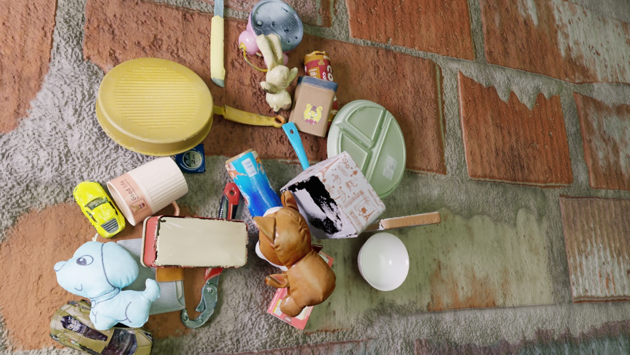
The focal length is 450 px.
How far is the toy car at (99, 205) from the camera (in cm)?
75.7
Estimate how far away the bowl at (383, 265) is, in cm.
94.8
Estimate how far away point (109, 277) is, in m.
0.687
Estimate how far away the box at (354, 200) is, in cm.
83.6
